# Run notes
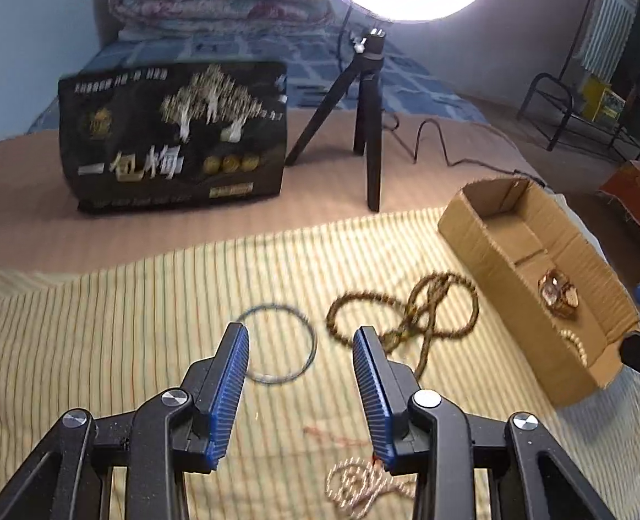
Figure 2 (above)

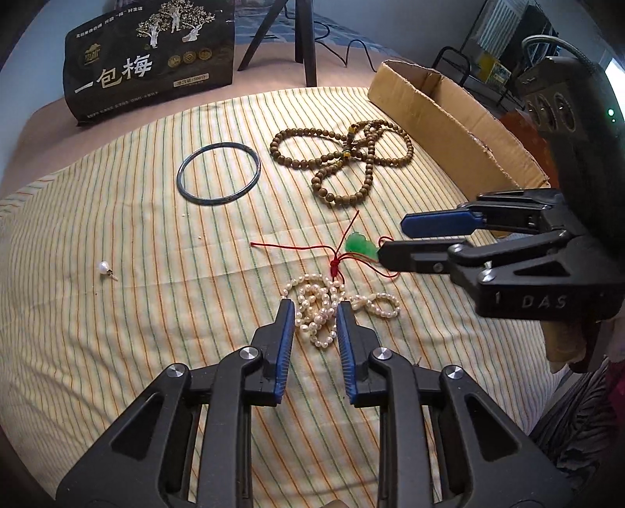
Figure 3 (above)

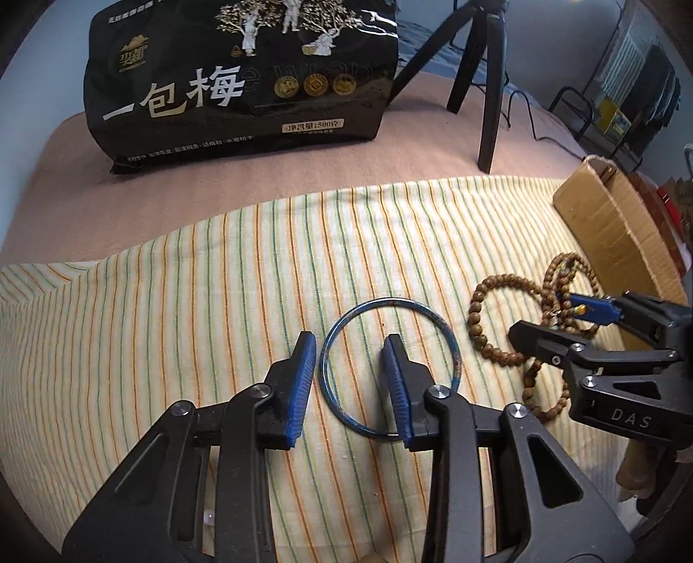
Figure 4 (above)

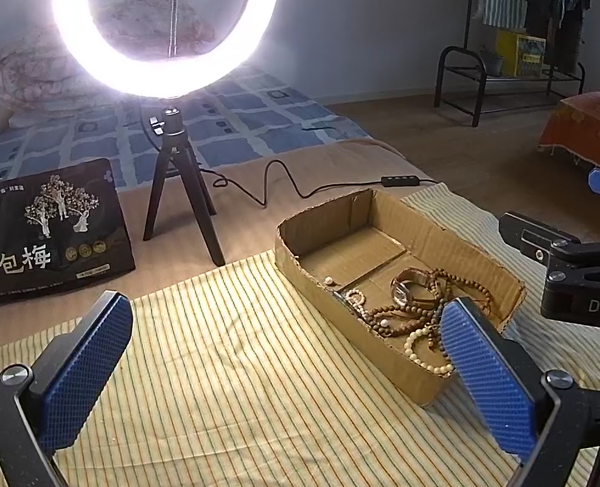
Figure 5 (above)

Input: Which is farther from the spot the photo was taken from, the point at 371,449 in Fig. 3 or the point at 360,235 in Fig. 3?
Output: The point at 360,235 in Fig. 3.
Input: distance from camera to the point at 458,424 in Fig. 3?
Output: 4.2 cm.
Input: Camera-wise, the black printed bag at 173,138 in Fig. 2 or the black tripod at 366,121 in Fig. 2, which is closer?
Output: The black printed bag.
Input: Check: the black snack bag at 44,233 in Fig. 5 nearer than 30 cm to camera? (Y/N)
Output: N.
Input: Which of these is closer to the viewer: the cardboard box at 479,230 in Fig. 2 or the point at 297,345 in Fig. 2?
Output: The point at 297,345 in Fig. 2.
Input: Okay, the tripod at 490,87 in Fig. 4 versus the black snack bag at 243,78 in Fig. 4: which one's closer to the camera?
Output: The black snack bag.
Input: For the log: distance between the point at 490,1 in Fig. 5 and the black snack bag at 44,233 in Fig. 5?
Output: 217.1 cm.
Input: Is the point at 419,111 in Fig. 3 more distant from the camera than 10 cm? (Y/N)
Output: Y.
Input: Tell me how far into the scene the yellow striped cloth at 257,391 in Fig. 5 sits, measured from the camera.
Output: 33.9 cm.
